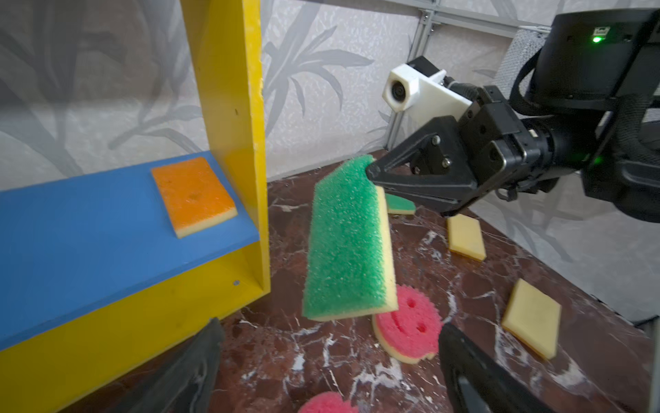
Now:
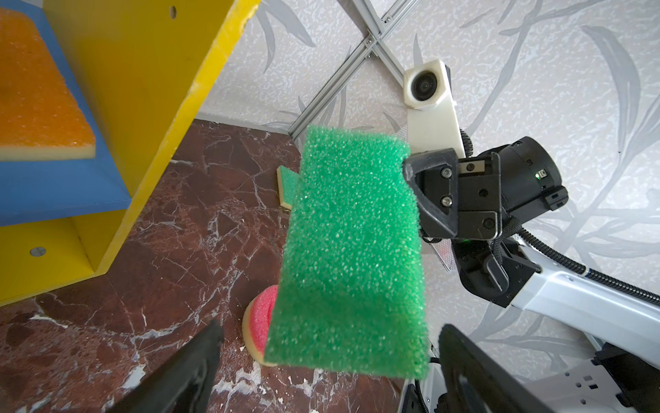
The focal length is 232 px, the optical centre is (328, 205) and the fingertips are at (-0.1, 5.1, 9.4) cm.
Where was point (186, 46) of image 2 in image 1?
[245, 125]
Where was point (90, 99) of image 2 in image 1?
[231, 183]
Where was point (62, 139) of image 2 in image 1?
[221, 209]
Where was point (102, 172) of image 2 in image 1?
[243, 221]
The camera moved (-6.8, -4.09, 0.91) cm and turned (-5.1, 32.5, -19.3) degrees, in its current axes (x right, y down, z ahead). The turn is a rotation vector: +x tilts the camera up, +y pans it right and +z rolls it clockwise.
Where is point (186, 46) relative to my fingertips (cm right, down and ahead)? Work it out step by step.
Same point in image 1: (245, 125)
Lens distortion: small
Without the rotation = (245, 125) rotated by (5.1, -32.5, 19.3) degrees = (86, -10)
Shift in x = 86 - 186 = -100 px
Pixels from centre = 86 - 328 = -242 px
Depth = (focal length * move right - pixels from centre * move ahead) / shift = (232 * (-6.8) - (-242) * 0.91) / (-100) = (-1577.6 - (-220.22)) / (-100) = -1357.38 / (-100) = 13.6 cm
Right of the camera ≈ -8.4 cm
Down from the camera ≈ -8.8 cm
From the fingertips = (right, down, depth) - fingertips = (-8.4, -8.8, 13.6) - (-0.1, 5.1, 9.4) = (-8.3, -13.9, 4.2) cm
If I closed now, would that point be between the fingertips? no
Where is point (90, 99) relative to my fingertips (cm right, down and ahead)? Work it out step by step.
Same point in image 1: (231, 183)
Lens distortion: small
Without the rotation = (231, 183) rotated by (5.1, -32.5, 19.3) degrees = (23, 60)
Shift in x = 23 - 90 = -67 px
Pixels from centre = 23 - 328 = -305 px
Depth = (focal length * move right - pixels from centre * move ahead) / shift = (232 * (-6.8) - (-305) * 0.91) / (-67) = (-1577.6 - (-277.55)) / (-67) = -1300.05 / (-67) = 19.4 cm
Right of the camera ≈ -20.0 cm
Down from the camera ≈ -8.3 cm
From the fingertips = (right, down, depth) - fingertips = (-20.0, -8.3, 19.4) - (-0.1, 5.1, 9.4) = (-19.9, -13.4, 10.0) cm
If I closed now, would that point be between the fingertips? no
